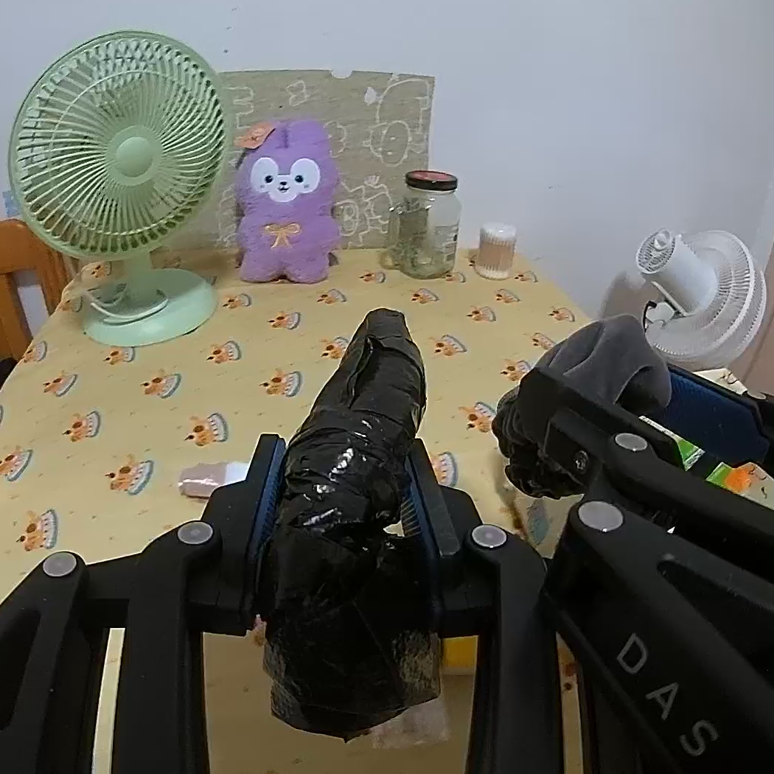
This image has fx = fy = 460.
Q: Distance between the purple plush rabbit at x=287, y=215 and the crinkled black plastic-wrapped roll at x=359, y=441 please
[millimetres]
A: 507 mm
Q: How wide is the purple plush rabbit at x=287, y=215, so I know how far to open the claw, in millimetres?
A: Roughly 128 mm.
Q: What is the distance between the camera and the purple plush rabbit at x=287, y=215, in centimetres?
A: Its depth is about 56.0 cm.
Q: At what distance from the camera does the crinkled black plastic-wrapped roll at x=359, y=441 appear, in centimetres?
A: 8.6 cm or so.
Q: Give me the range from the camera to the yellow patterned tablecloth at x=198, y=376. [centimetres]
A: The depth is 42.3 cm.
